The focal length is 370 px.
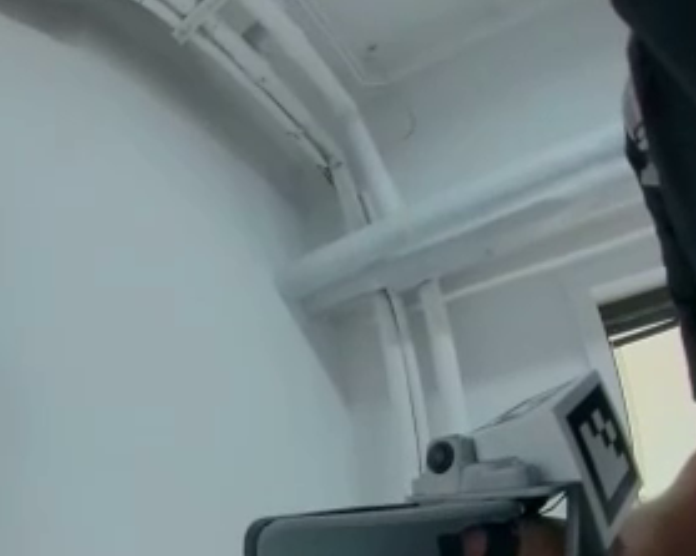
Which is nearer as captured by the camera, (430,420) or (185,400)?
(185,400)

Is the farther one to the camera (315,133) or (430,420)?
(315,133)

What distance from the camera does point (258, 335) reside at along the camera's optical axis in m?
1.349

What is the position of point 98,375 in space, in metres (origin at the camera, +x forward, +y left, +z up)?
(0.673, 0.526, -0.190)

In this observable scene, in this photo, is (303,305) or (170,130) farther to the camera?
(303,305)

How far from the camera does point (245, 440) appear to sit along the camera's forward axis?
1.052 metres

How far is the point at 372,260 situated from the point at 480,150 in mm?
854

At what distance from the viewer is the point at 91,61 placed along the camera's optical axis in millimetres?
1170

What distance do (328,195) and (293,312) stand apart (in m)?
0.850

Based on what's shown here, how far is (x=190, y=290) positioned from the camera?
1.103 meters

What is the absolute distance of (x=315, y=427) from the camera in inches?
58.52

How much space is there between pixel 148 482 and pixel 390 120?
2.128m

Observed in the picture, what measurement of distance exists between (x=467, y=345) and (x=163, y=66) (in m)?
1.874

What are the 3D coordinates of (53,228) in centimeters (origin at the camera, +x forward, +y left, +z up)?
(73.1, 66.0, 16.7)

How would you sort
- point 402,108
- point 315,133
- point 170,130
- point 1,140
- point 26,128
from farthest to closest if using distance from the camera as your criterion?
1. point 402,108
2. point 315,133
3. point 170,130
4. point 26,128
5. point 1,140

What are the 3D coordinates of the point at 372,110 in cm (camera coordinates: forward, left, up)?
(228.2, -17.7, 93.1)

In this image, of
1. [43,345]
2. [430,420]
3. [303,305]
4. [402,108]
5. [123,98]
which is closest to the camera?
[43,345]

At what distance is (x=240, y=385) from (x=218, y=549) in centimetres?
51.9

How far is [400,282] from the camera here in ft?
5.697

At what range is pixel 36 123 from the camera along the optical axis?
0.818 metres

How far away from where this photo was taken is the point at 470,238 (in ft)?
5.102

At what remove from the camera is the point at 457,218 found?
148.0cm

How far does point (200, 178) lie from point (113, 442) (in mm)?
1119
